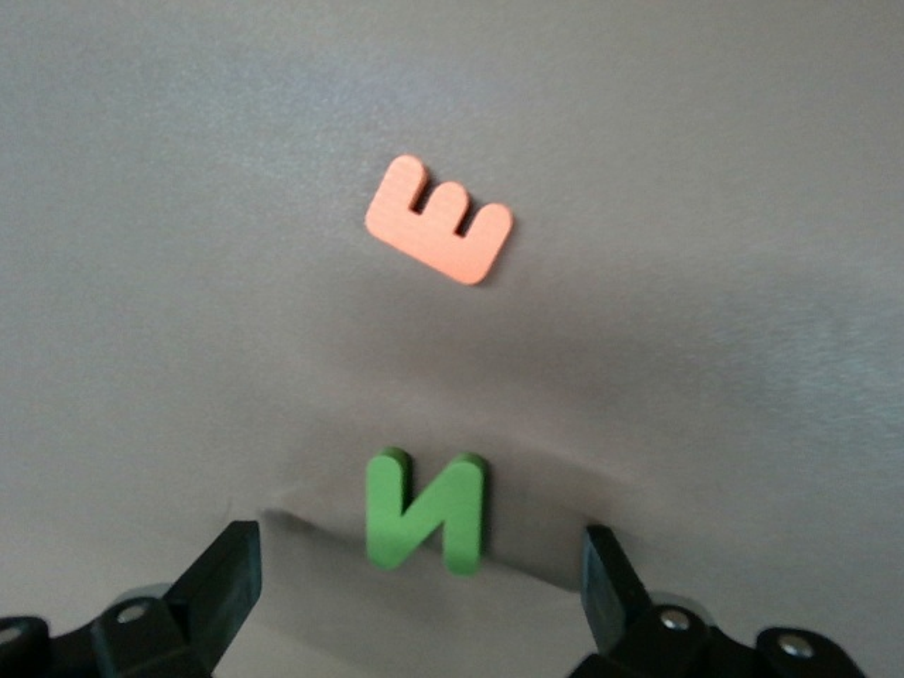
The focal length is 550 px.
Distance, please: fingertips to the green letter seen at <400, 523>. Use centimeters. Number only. 2.7
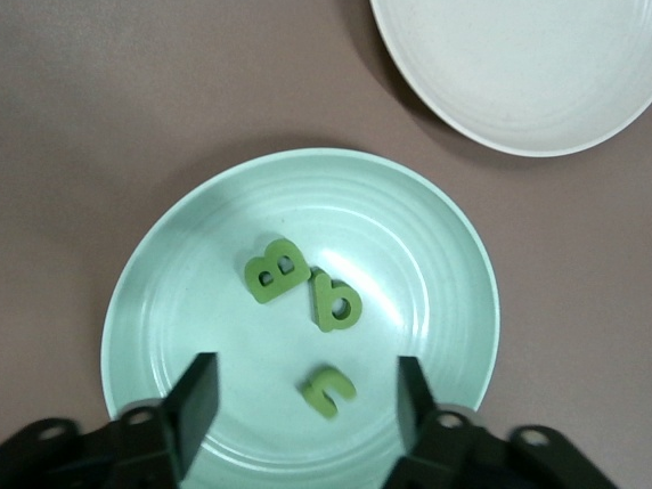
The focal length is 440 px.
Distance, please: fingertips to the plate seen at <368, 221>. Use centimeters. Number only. 9.4
